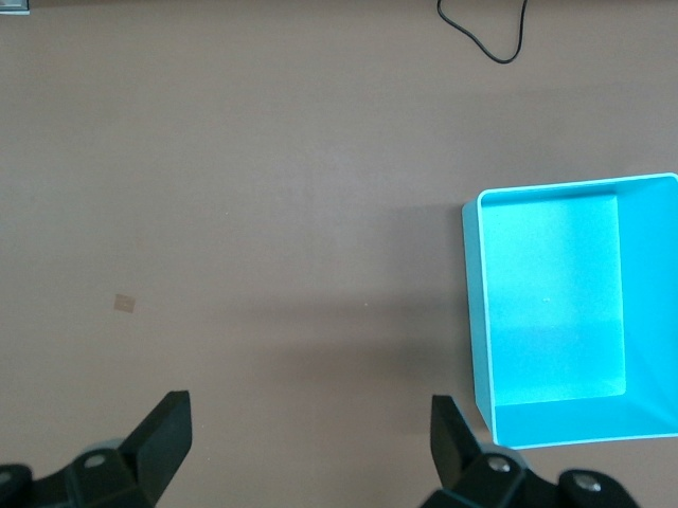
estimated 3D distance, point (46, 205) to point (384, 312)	51.6 centimeters
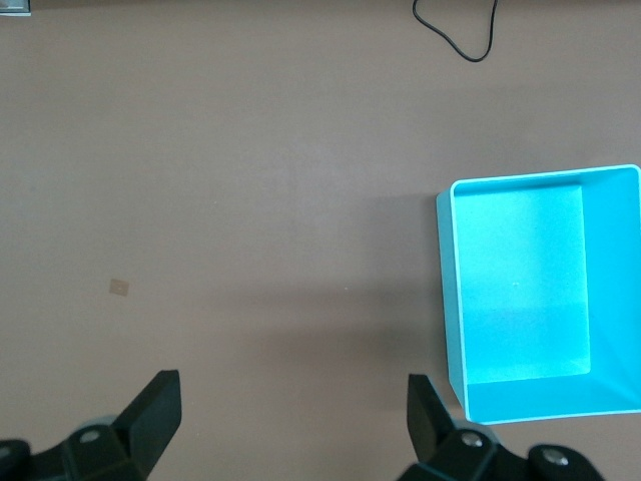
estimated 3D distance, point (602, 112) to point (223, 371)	70.1 centimeters
